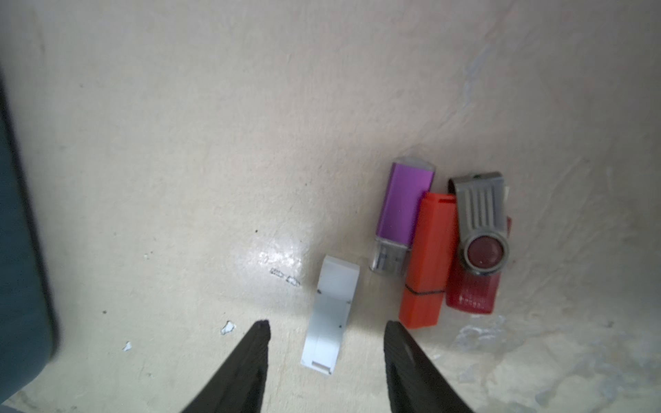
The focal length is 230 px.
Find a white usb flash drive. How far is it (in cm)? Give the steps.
Location: (331, 314)
Opposite edges: (317, 370), (342, 260)
Span in pixels = √((342 − 317)² + (370 − 260)²) = 113 px
Actual span ≈ 5.9 cm
Depth = focal length × actual span ÷ span in pixels = 230 × 5.9 ÷ 113 = 12.0 cm
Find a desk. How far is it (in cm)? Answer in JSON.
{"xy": [179, 143], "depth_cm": 12.3}
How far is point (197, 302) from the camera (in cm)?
13.8
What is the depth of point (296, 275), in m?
0.123
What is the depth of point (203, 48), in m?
0.113
